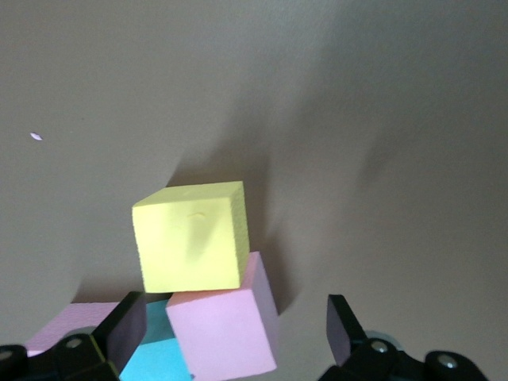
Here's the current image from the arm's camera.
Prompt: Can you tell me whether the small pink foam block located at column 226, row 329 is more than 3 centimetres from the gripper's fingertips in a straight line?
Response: Yes.

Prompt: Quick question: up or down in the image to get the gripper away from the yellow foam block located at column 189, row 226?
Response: Down.

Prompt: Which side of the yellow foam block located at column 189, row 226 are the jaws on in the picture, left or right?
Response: Right.

